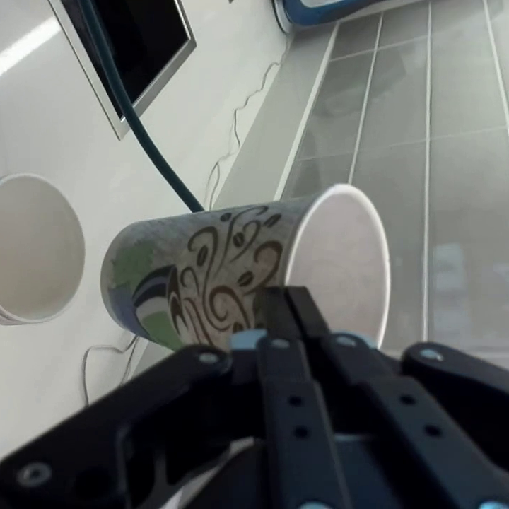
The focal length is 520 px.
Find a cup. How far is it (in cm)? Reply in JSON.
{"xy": [189, 264], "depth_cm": 21.0}
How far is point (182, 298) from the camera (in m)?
0.21
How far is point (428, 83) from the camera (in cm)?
92.7
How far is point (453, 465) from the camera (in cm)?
7.9
